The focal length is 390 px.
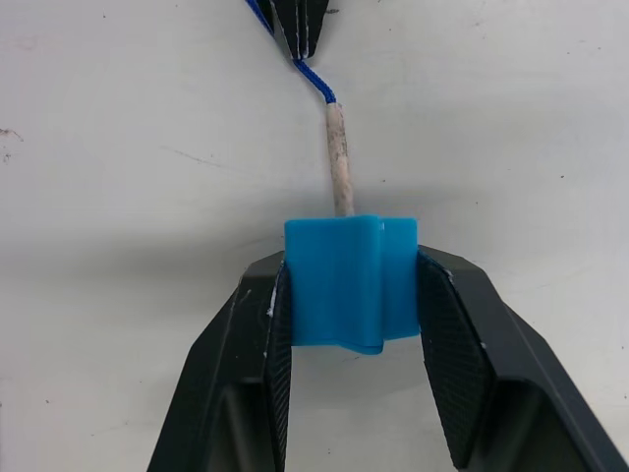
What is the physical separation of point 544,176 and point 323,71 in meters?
0.074

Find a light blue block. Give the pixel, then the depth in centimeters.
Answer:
(349,281), 8.5 centimeters

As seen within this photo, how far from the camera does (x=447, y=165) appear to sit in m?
0.114

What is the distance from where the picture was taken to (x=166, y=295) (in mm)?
110

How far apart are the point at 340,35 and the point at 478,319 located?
91mm

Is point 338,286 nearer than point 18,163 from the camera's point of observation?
Yes

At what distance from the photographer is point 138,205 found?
0.361 feet

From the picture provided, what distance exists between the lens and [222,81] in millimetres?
114

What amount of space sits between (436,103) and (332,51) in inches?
1.37

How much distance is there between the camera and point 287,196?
112mm

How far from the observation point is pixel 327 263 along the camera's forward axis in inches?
3.42

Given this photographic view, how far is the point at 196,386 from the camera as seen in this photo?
0.198 feet

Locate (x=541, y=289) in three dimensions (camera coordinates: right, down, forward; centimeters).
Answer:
(6.7, 1.7, 11.4)

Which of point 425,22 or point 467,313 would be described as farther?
point 425,22

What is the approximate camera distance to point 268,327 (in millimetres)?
66

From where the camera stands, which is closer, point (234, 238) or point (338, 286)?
point (338, 286)

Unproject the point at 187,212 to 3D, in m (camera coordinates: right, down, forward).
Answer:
(-0.037, -0.006, 0.112)
